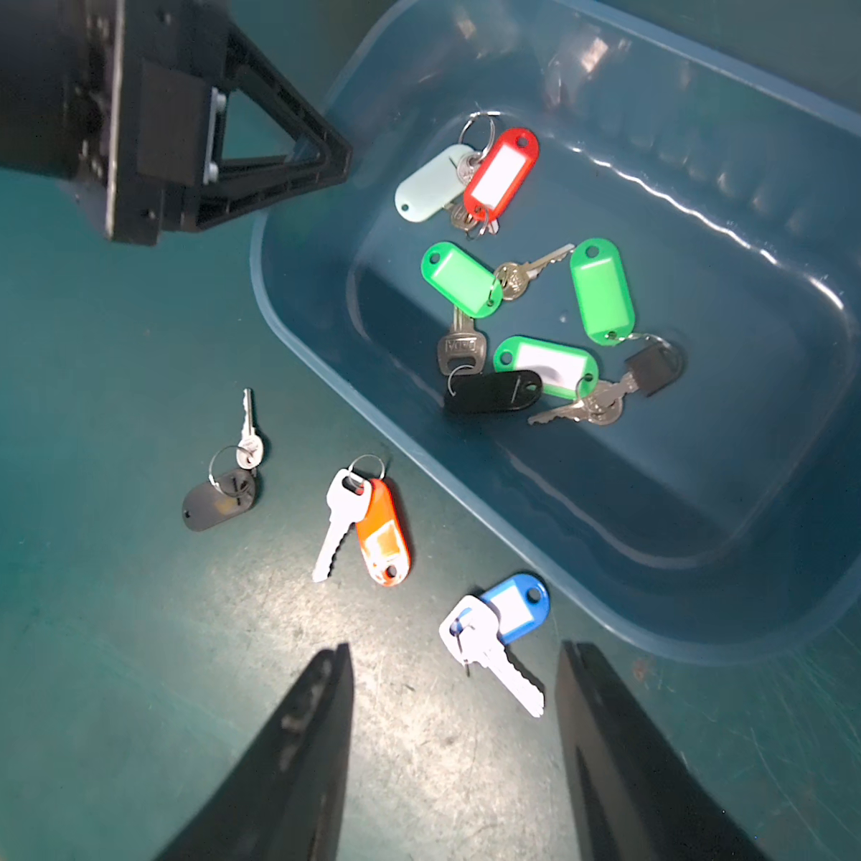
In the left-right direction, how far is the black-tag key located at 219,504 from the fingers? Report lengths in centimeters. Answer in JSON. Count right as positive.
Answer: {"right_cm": -12.7}
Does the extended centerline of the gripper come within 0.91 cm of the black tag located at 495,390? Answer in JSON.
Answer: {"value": false}
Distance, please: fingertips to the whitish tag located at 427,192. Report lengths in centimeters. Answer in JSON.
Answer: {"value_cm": 22.5}
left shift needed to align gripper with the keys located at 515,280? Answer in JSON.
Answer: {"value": false}
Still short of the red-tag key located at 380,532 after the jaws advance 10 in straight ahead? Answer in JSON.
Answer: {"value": false}
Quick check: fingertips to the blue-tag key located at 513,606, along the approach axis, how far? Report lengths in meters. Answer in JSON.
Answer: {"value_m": 0.097}
